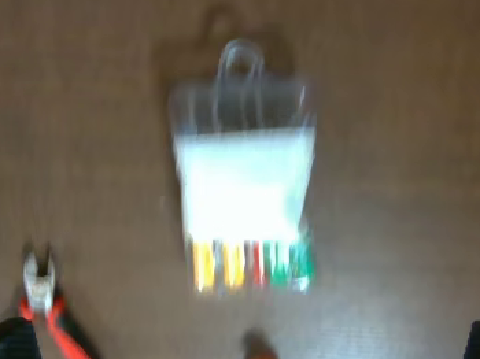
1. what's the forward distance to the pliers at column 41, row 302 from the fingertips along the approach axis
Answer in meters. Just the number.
0.120
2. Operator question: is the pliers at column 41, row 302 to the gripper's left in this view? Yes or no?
Yes
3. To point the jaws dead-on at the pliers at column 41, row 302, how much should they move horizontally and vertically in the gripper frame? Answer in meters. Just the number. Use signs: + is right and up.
-0.113, -0.091
